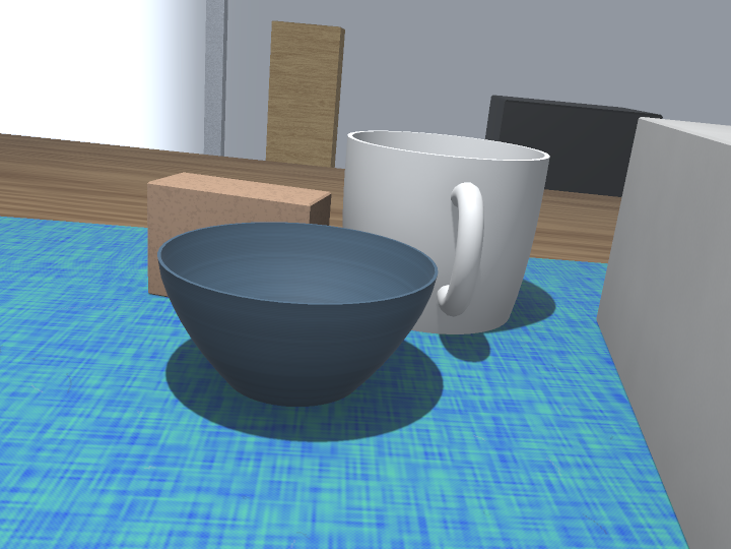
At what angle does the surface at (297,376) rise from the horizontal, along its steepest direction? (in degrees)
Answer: Approx. 58 degrees
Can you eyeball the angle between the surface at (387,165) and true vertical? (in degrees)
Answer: Approx. 0 degrees
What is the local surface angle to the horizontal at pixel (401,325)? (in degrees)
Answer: Approx. 70 degrees
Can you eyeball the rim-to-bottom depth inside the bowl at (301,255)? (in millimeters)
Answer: Approx. 40 mm
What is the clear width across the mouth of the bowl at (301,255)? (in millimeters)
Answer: Approx. 94 mm
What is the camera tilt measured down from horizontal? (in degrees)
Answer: Approx. 18 degrees
